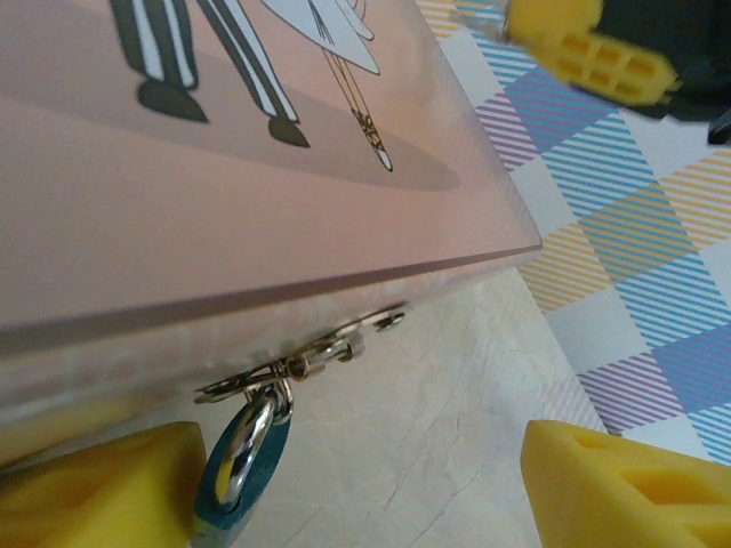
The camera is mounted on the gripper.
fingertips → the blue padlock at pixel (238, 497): 28 mm
